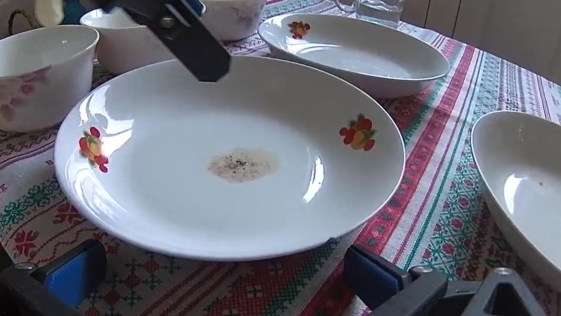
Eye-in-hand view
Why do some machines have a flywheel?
A flywheel stores spinning energy and helps keep the machine's speed steady.
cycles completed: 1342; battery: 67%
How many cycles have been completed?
1342 cycles
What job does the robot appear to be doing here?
It seems to be handling or cleaning dishes on a table.
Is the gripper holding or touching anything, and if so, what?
The jaws at the bottom are close to the nearest plate, but it's not clear whether they are touching it.
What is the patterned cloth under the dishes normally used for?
Covering a table
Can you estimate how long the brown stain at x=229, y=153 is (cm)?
3.7
